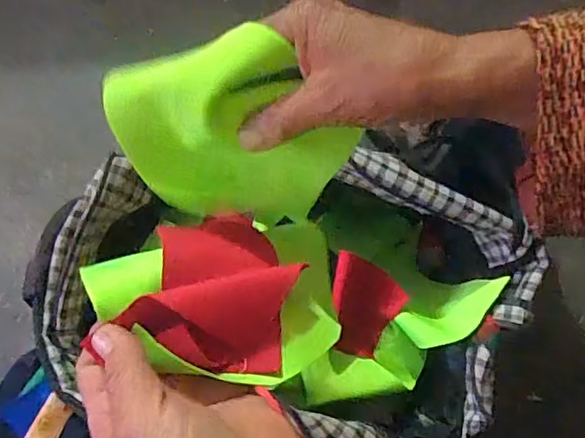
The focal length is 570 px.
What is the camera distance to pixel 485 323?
540 mm

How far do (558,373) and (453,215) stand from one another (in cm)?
31.2

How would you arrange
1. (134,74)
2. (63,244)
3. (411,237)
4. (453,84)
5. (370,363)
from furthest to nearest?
(411,237)
(370,363)
(63,244)
(134,74)
(453,84)

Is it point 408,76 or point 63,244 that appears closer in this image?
point 408,76

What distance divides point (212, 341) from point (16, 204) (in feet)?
1.836

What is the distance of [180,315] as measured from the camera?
0.259 meters

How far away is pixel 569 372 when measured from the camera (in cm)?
69.8

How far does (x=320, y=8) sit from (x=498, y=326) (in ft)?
1.204

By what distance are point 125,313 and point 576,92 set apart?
22.9 cm

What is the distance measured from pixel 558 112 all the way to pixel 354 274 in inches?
12.37

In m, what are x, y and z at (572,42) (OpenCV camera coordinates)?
(0.126, -0.079, 0.255)

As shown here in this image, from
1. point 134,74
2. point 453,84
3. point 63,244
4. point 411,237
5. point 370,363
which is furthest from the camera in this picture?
point 411,237

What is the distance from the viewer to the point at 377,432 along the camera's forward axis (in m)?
0.513

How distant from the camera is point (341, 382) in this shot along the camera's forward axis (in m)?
0.555

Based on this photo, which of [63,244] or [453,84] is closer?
[453,84]

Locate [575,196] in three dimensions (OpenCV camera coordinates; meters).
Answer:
(0.149, -0.012, 0.298)

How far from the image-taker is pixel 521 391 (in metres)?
0.701

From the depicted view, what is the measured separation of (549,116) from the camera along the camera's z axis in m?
0.264

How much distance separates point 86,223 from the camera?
1.621 ft

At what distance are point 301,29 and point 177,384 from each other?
0.580ft

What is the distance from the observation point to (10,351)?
69.3cm

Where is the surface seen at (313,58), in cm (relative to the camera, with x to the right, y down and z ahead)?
(1.0, -7.7, 27.0)

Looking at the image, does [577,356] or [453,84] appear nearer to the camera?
[453,84]
